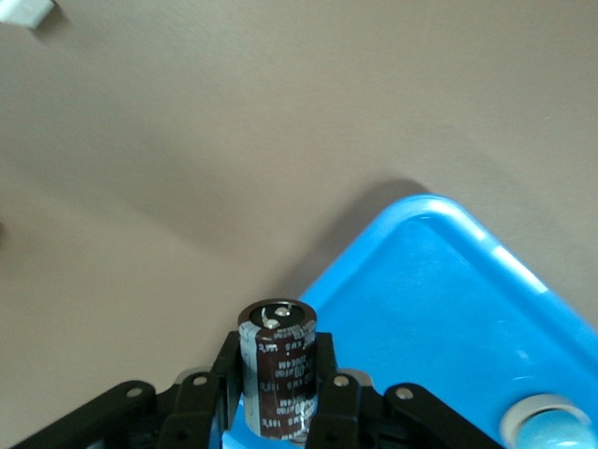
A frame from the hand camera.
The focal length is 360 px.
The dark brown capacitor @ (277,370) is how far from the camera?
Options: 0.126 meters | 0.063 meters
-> 0.126 meters
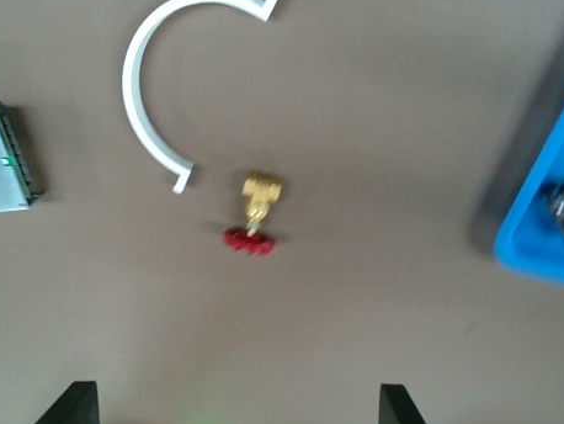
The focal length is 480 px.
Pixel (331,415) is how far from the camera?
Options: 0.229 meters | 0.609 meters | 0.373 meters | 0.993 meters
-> 0.609 meters
